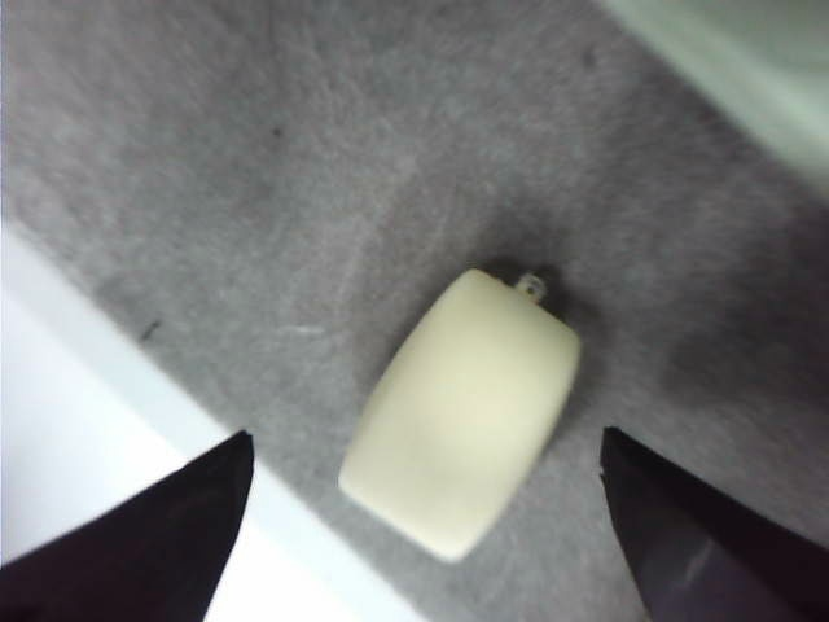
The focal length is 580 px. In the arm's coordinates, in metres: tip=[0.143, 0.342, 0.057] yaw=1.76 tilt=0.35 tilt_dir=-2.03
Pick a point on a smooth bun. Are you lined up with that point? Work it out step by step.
Smooth bun: at (460, 412)
Going straight down, the gripper lands at: (429, 449)
Gap right in the picture ≈ 0.007 m
Gap up in the picture ≈ 0.009 m
Picture right, in the arm's axes = (cos(yaw), sin(yaw)) = (cos(1.76), sin(1.76)) = (-0.188, 0.982)
Picture up, in the arm's axes = (-sin(yaw), cos(yaw)) = (-0.982, -0.188)
Move = gap right × picture right + gap up × picture up = 0.007 × (-0.188, 0.982) + 0.009 × (-0.982, -0.188) = (-0.010, 0.005) m
Target = tip + move = (0.143, 0.342) + (-0.010, 0.005) = (0.133, 0.347) m
Length of the move = √((-0.010)² + 0.005²) = 0.011 m
Lined up (within 0.02 m)? 0.011 < 0.02, so yes
